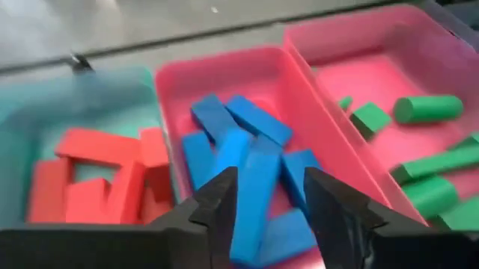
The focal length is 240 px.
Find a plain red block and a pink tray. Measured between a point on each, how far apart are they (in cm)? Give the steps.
Plain red block: pixel (52, 174), depth ~ 21.1 cm
Pink tray: pixel (385, 55), depth ~ 33.6 cm
Offset in the image plane ~ 39.6 cm
Depth offset = 33.6 - 21.1 = 12.5 cm
Distance = sqrt(offset in the image plane**2 + depth offset**2) = sqrt(39.6**2 + 12.5**2) = 41.5 cm
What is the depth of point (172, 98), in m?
0.246
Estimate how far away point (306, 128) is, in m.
0.228
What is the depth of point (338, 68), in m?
0.326
